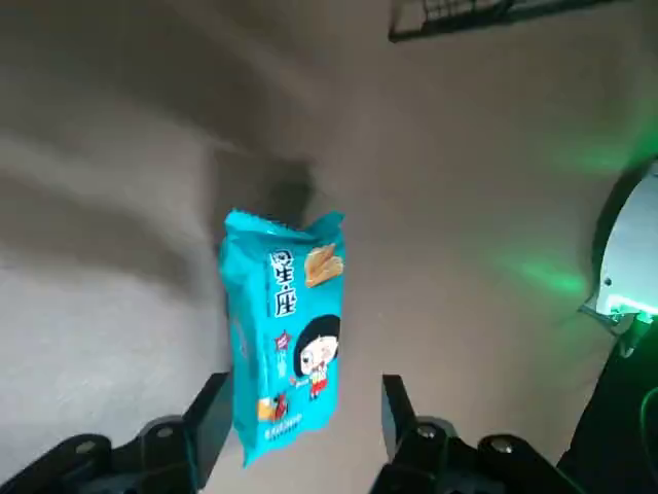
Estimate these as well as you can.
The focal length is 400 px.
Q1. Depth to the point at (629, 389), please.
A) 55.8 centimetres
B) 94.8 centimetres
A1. A)

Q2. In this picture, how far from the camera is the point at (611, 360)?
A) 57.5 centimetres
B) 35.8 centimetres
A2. A)

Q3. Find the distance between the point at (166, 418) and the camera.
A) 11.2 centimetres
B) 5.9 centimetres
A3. A)

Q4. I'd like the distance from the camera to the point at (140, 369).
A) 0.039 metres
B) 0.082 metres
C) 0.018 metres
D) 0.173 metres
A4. D)

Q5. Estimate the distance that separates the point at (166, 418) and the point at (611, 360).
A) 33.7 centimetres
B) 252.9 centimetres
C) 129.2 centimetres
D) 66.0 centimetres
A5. D)

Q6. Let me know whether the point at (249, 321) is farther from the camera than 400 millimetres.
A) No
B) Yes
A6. A)

